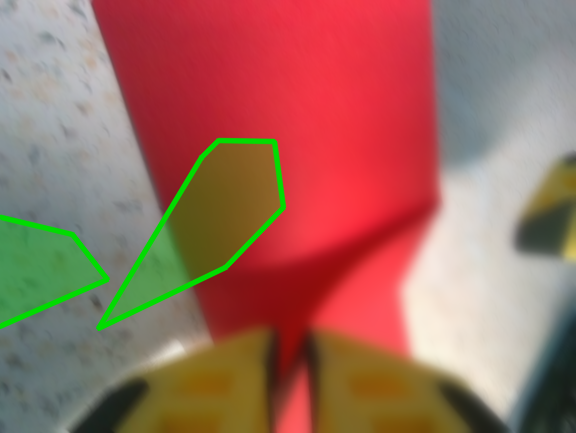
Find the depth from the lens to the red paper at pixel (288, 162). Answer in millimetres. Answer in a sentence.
That's 124 mm.

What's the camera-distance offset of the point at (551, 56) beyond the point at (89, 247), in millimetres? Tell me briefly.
By about 192 mm.

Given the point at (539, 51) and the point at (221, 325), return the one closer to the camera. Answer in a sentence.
It looks like the point at (221, 325) is nearer.

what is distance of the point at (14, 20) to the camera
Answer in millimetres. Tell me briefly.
Depth: 77 mm.

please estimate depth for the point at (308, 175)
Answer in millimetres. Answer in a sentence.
The depth is 129 mm.

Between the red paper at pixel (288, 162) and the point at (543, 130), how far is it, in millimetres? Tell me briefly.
Just about 261 mm.

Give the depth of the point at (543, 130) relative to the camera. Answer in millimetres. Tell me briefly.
278 mm or so.

